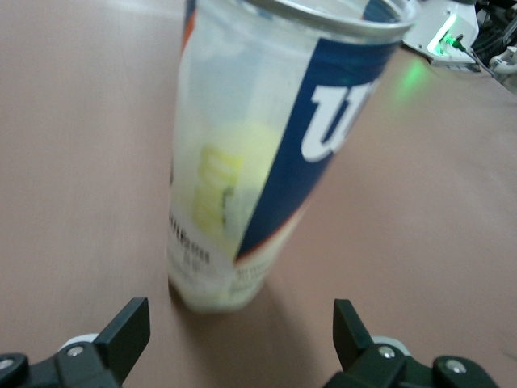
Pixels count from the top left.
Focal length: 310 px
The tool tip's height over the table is 2.7 inches.
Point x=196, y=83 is 6.7 inches above the table.
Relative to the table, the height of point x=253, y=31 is 7.7 inches.
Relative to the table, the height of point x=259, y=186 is 5.5 inches.
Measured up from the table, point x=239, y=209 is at 4.9 inches.
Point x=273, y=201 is 5.2 inches above the table.
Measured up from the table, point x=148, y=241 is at 0.0 inches.
